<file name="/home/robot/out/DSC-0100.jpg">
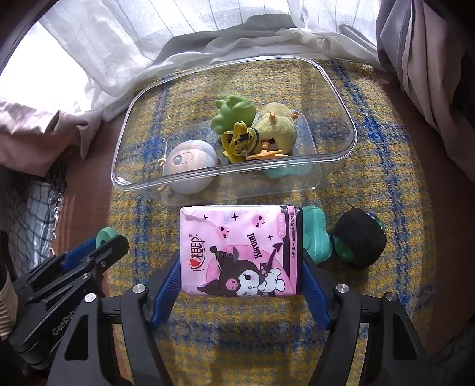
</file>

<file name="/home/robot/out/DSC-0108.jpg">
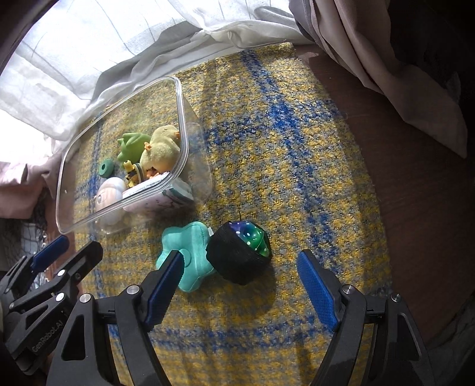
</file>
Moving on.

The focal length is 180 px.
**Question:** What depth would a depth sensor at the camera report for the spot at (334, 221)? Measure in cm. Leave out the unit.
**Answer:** 17.9

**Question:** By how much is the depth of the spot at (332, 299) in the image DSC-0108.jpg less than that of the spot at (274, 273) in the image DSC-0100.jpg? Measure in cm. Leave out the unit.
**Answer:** 2.7

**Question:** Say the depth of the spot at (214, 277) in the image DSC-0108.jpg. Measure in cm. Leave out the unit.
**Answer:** 19.3

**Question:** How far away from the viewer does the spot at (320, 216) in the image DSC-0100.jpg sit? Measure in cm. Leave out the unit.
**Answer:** 17.7

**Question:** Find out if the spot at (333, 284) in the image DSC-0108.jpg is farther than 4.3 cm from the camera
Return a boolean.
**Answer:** True

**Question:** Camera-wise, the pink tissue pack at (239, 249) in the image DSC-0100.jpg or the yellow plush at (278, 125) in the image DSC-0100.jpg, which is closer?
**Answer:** pink tissue pack

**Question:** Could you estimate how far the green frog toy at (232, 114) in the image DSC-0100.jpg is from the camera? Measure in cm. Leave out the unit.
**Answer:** 19.3

